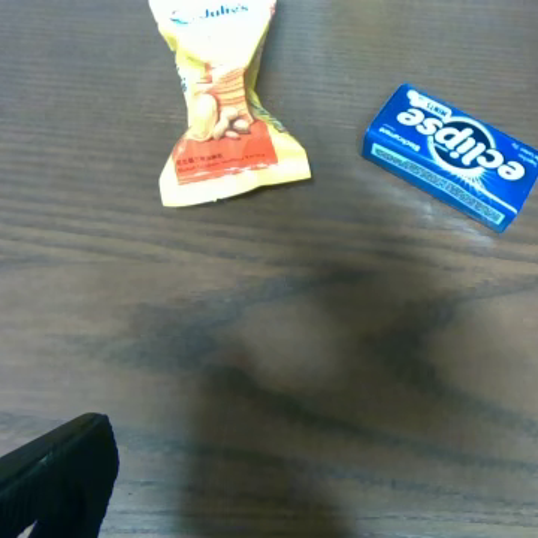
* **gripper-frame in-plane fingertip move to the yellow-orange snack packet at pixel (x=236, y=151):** 4.2 cm to the left; 2.6 cm up.
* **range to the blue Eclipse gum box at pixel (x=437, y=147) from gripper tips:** 15.6 cm.
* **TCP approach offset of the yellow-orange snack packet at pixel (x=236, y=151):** 14.1 cm.
